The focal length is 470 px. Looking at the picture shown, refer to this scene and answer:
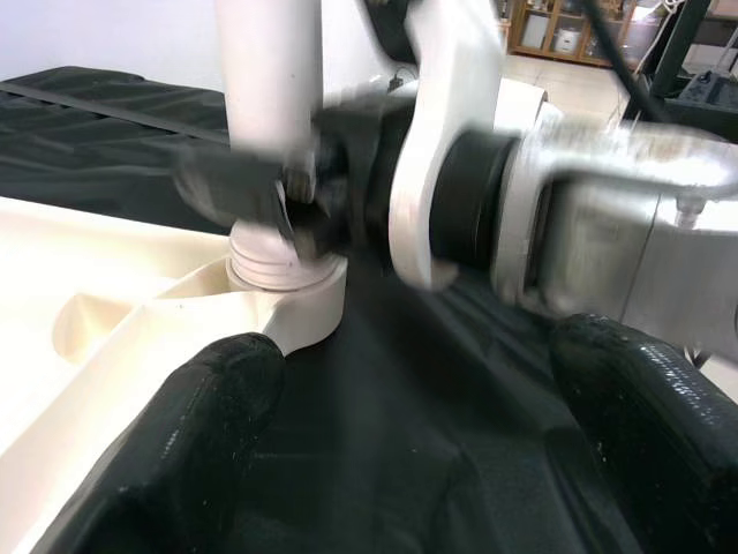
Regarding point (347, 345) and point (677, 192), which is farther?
point (347, 345)

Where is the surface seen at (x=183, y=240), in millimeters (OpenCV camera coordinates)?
(-90, -18, 221)

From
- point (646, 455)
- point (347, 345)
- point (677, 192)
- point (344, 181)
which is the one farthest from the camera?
point (347, 345)

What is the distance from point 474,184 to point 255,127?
8.4 cm

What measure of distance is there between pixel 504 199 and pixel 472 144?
18 millimetres

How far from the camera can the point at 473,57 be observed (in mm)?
126

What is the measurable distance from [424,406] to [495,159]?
10.8 cm

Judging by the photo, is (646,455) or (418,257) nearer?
(646,455)

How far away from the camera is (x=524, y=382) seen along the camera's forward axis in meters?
0.209

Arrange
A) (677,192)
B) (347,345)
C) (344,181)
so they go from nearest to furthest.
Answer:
(677,192) → (344,181) → (347,345)

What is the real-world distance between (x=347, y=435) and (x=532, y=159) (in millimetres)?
118

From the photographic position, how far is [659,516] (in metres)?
0.066

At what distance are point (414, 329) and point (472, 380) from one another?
0.037m

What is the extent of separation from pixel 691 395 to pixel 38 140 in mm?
425

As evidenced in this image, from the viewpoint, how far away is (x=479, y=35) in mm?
127

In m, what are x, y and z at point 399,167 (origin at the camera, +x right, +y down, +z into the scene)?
(0.007, -0.030, 0.127)

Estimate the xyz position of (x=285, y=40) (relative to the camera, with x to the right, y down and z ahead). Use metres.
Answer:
(-0.029, -0.079, 0.154)

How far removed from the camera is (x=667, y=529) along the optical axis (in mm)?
64

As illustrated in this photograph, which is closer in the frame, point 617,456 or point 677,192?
point 617,456

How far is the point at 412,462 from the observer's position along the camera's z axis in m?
0.171

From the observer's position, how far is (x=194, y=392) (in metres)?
0.071

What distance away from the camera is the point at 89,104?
410 millimetres

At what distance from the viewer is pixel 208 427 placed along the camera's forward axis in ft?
0.223
